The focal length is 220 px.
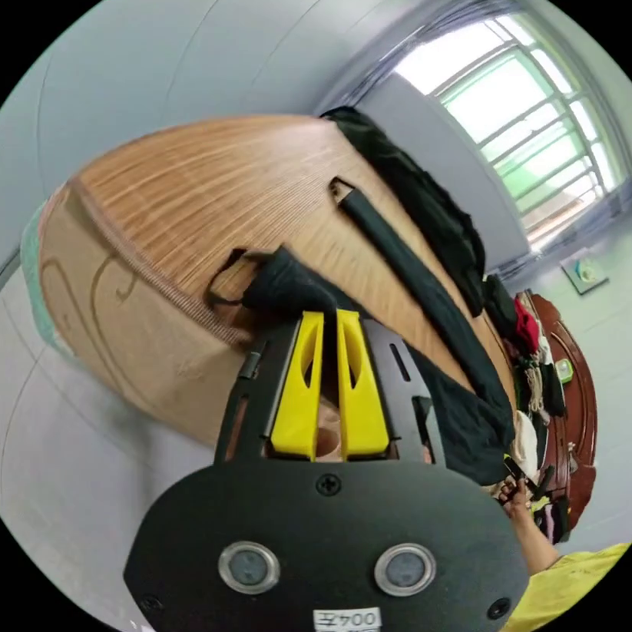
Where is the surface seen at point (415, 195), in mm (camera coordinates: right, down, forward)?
(422, -521, 786)

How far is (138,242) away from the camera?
15.8cm

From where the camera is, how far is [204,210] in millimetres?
218

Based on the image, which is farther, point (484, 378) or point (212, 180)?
point (484, 378)

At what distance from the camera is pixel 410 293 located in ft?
1.599

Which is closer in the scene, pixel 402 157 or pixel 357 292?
pixel 357 292

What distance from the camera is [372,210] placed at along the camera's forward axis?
0.511m

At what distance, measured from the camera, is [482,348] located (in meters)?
0.661

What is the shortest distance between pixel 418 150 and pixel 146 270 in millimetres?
2771

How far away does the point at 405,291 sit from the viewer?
18.64 inches

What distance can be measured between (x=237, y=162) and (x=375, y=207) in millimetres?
388

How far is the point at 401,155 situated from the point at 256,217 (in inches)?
37.02

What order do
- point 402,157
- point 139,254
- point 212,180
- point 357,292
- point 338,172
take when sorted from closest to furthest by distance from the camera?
point 139,254 → point 212,180 → point 357,292 → point 338,172 → point 402,157

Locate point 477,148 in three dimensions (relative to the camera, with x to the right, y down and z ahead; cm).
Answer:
(176.3, -187.0, 152.6)

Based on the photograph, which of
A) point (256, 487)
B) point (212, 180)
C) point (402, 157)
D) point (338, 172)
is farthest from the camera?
point (402, 157)

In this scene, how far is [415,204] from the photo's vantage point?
0.792m

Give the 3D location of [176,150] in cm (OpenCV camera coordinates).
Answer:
(-19.5, -22.6, 20.7)

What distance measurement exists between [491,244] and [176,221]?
331.2 centimetres

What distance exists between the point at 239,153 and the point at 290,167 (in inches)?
4.79

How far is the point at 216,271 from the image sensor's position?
0.210 m

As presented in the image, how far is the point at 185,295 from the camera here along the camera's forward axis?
0.590ft

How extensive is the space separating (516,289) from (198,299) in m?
3.581

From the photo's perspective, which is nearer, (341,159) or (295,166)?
(295,166)
